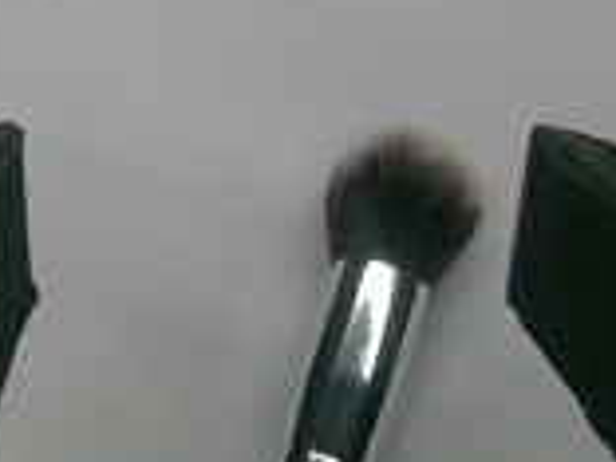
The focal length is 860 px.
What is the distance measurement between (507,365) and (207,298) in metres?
0.066

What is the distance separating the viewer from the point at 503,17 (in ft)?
0.776

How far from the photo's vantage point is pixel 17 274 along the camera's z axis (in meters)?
0.096

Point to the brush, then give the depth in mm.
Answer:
(365, 309), 173 mm

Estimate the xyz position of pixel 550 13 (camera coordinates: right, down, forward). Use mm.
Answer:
(65, -59, 237)

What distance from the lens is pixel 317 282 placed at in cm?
19.7

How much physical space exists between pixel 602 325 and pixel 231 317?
0.113 metres

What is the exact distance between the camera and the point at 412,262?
17.9cm

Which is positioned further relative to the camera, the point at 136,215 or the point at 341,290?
the point at 136,215

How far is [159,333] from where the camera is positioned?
19.0 cm

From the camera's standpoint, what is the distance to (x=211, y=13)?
9.37 inches

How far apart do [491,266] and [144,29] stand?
0.373 feet

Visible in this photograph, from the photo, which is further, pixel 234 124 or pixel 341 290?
pixel 234 124

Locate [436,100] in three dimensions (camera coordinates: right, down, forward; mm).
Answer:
(32, -33, 222)

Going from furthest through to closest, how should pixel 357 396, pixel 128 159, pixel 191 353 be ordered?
pixel 128 159 > pixel 191 353 > pixel 357 396

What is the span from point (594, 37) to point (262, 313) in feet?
0.383

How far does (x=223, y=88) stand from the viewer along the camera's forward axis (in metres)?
0.225

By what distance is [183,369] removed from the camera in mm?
186
